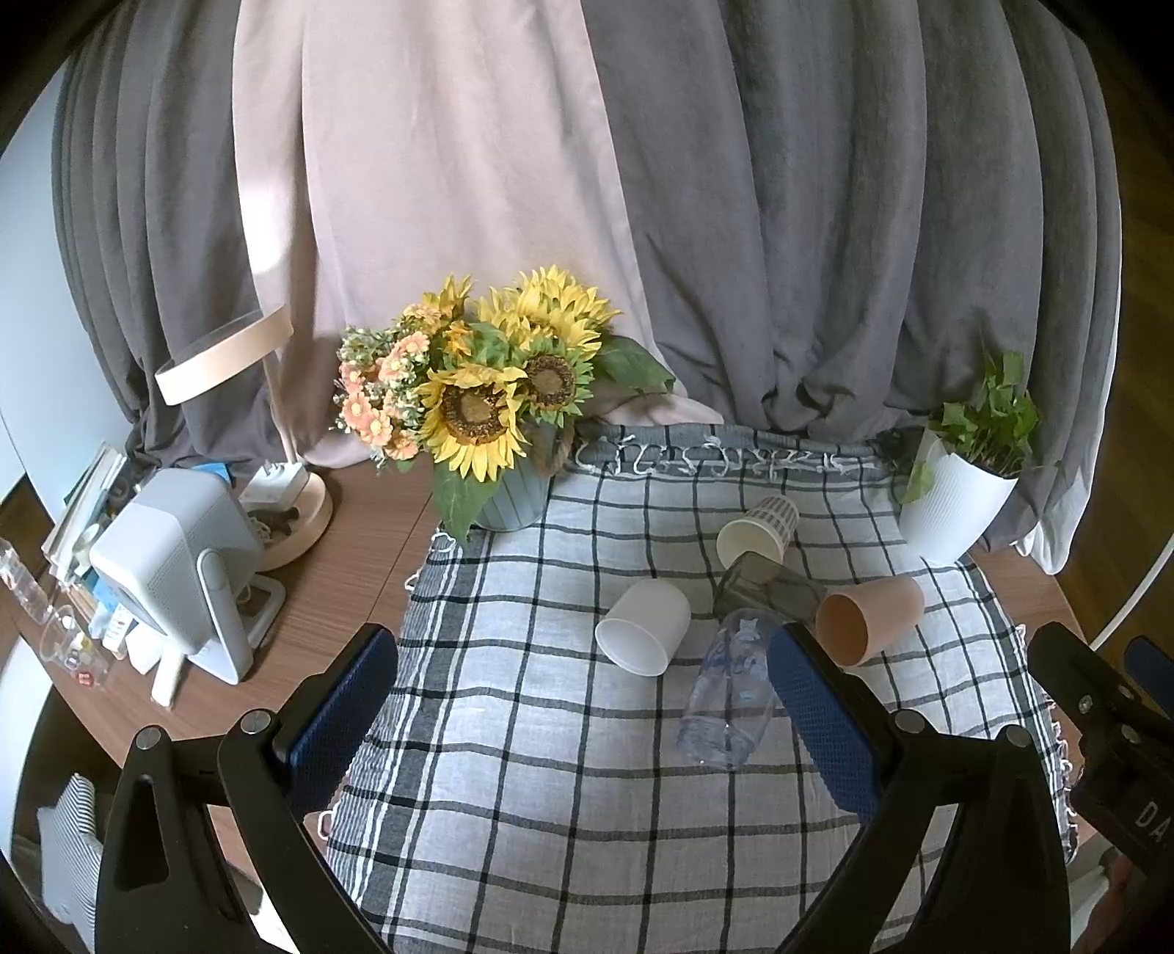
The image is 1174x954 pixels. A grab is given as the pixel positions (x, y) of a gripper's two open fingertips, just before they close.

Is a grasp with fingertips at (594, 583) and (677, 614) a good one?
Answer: No

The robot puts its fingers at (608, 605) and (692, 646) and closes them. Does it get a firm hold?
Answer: Yes

